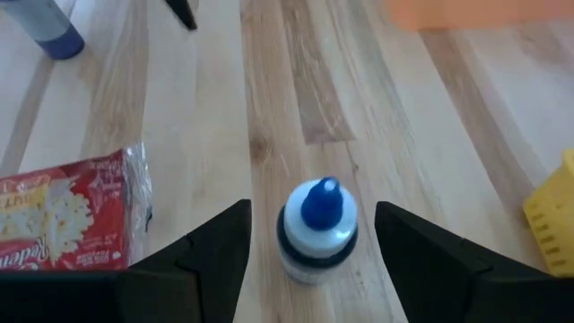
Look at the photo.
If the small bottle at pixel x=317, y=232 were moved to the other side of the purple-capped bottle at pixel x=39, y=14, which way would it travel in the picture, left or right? left
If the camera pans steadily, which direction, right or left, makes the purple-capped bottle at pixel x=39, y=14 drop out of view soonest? right
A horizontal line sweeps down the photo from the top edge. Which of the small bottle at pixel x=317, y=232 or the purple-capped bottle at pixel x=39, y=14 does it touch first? the purple-capped bottle
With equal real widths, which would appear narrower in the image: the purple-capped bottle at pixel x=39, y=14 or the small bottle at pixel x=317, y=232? the purple-capped bottle
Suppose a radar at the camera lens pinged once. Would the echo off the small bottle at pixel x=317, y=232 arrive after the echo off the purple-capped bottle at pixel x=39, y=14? no
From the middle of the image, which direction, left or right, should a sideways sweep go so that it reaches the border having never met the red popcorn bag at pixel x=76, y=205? right
